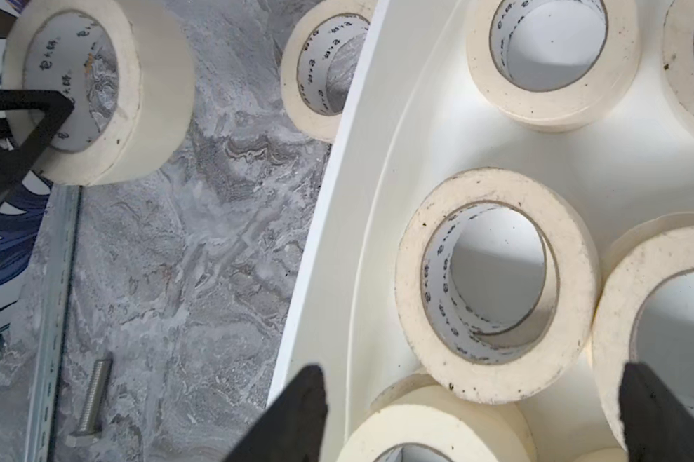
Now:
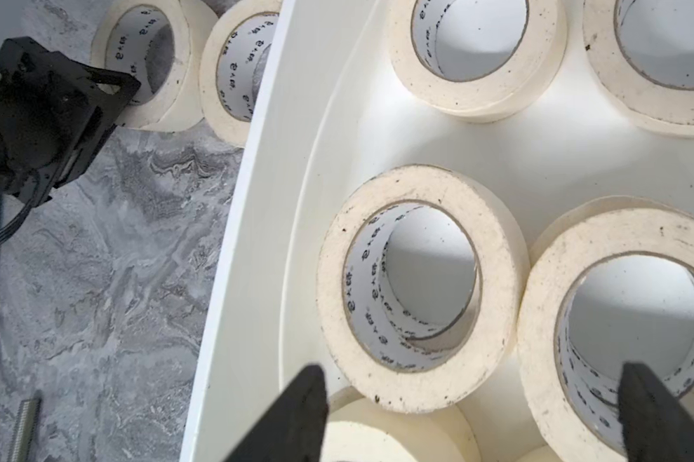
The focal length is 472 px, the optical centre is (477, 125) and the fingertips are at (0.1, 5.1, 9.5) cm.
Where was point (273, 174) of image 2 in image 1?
[356, 167]
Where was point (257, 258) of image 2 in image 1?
[338, 245]
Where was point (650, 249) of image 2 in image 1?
out of view
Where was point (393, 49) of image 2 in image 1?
[471, 56]
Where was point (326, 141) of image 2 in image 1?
[402, 139]
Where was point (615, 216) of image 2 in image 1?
out of view
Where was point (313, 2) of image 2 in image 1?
[403, 8]
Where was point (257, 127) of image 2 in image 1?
[347, 123]
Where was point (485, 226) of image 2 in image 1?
[564, 231]
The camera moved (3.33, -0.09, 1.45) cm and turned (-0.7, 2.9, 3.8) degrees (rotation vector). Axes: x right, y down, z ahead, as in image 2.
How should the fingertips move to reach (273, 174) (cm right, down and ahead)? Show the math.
Same point in image 1: (356, 167)
Lens distortion: small
Without the rotation = (356, 167) rotated by (0.7, -2.9, -3.8) degrees = (333, 171)
Parallax in x = 333 - 273 = 60 px
Pixels from centre = 333 - 477 = -144 px
Depth = (focal length · move right - pixels from centre · move ahead) / parallax = (472 · 3.33 - (-144) · 1.45) / 60 = (1571.76 - (-208.8)) / 60 = 1780.56 / 60 = 29.7 cm
Right of the camera ≈ -12.8 cm
Down from the camera ≈ 2.9 cm
From the fingertips = (right, down, depth) - fingertips = (-12.8, 2.9, 29.7) - (0.1, 5.1, 9.5) = (-12.9, -2.2, 20.2) cm
Between the fingers? no
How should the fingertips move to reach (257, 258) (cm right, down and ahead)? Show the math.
Same point in image 1: (338, 245)
Lens distortion: small
Without the rotation = (338, 245) rotated by (0.7, -2.9, -3.8) degrees = (320, 251)
Parallax in x = 320 - 257 = 63 px
Pixels from centre = 320 - 477 = -157 px
Depth = (focal length · move right - pixels from centre · move ahead) / parallax = (472 · 3.33 - (-157) · 1.45) / 63 = (1571.76 - (-227.65)) / 63 = 1799.41 / 63 = 28.6 cm
Right of the camera ≈ -13.3 cm
Down from the camera ≈ 7.5 cm
From the fingertips = (right, down, depth) - fingertips = (-13.3, 7.5, 28.6) - (0.1, 5.1, 9.5) = (-13.4, 2.4, 19.1) cm
Between the fingers? no
